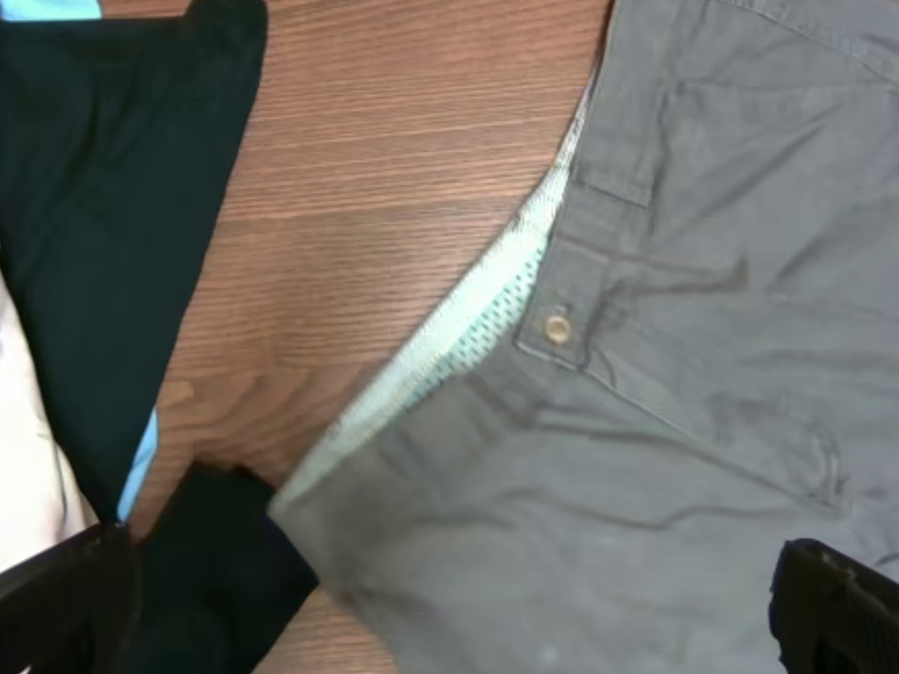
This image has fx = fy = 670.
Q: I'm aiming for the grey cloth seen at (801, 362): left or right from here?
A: right
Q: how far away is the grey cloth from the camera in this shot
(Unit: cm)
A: 40.4
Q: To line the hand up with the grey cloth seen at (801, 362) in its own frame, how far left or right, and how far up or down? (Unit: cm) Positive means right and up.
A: 20.8, -12.5
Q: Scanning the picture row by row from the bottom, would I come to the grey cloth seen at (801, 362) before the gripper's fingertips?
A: no
